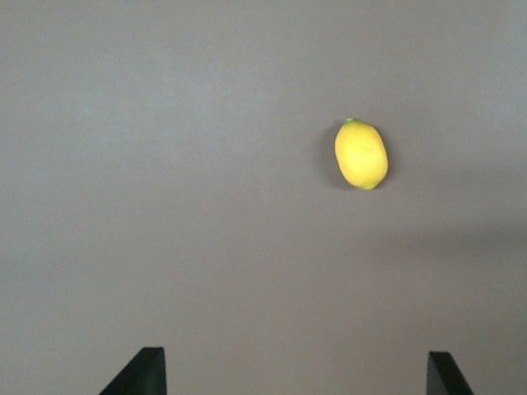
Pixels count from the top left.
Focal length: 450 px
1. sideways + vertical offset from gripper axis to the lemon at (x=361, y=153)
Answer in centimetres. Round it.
right 5 centimetres; up 9 centimetres
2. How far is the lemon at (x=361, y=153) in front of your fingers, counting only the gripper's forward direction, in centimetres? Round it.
around 39 centimetres
